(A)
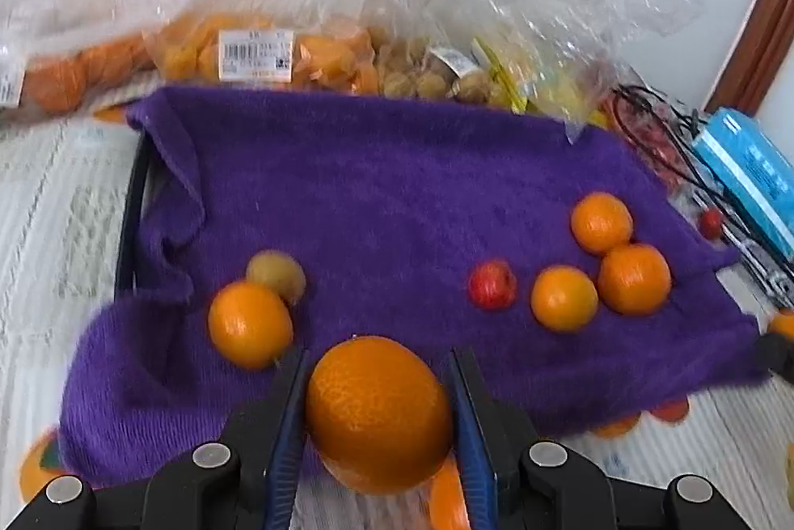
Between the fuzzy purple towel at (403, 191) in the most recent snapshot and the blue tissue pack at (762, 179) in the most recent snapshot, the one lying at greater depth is the blue tissue pack.
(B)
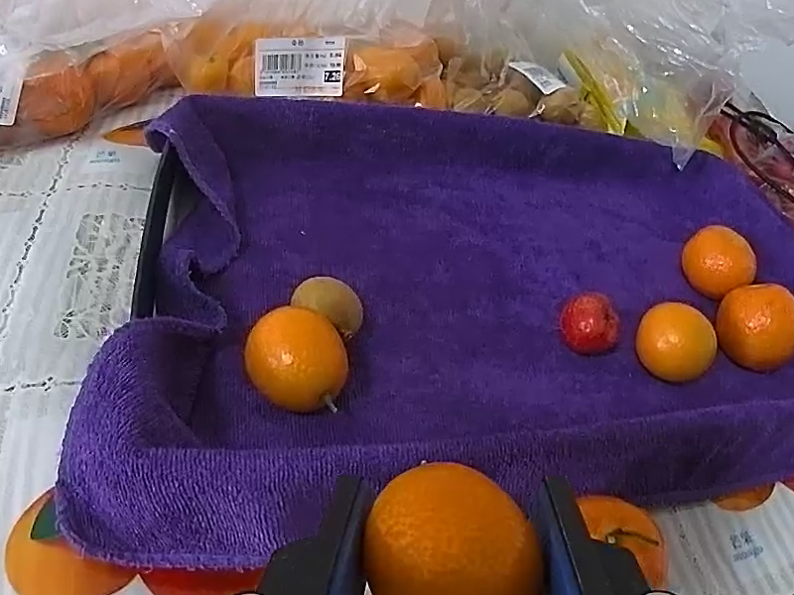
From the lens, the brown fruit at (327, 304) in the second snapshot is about 21 cm away.
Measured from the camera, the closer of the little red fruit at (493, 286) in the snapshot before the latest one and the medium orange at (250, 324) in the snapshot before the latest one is the medium orange.
